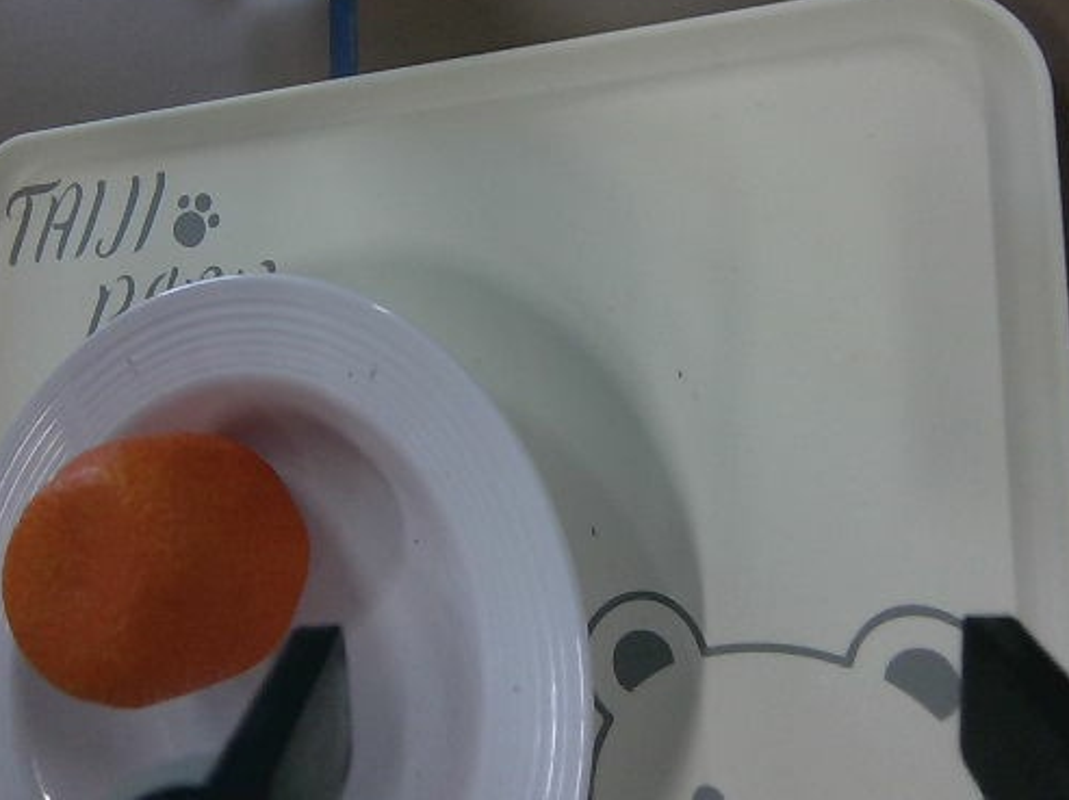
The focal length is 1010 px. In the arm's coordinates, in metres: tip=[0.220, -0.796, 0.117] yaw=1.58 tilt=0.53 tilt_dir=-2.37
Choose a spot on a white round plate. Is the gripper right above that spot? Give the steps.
White round plate: pixel (445, 582)
Going straight down, the gripper lands at: (779, 607)
Error right in the picture ~ -0.093 m
Error up in the picture ~ 0.007 m
Picture right, in the arm's axes = (cos(yaw), sin(yaw)) = (cos(1.58), sin(1.58)) = (-0.009, 1.000)
Picture up, in the arm's axes = (-sin(yaw), cos(yaw)) = (-1.000, -0.009)
Move = error right * picture right + error up * picture up = -0.093 * (-0.009, 1.000) + 0.007 * (-1.000, -0.009) = (-0.006, -0.093) m
Goal = tip + move = (0.220, -0.796) + (-0.006, -0.093) = (0.214, -0.889) m
Length of the move = sqrt((-0.006)**2 + (-0.093)**2) = 0.093 m
Lined up (within 0.02 m)? 0.093 >= 0.02, so no
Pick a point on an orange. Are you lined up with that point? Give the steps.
Orange: pixel (157, 562)
Going straight down, the gripper lands at: (779, 607)
Error right in the picture ~ -0.139 m
Error up in the picture ~ 0.013 m
Picture right, in the arm's axes = (cos(yaw), sin(yaw)) = (cos(1.58), sin(1.58)) = (-0.009, 1.000)
Picture up, in the arm's axes = (-sin(yaw), cos(yaw)) = (-1.000, -0.009)
Move = error right * picture right + error up * picture up = -0.139 * (-0.009, 1.000) + 0.013 * (-1.000, -0.009) = (-0.012, -0.139) m
Goal = tip + move = (0.220, -0.796) + (-0.012, -0.139) = (0.208, -0.935) m
Length of the move = sqrt((-0.012)**2 + (-0.139)**2) = 0.140 m
Lined up (within 0.02 m)? 0.140 >= 0.02, so no
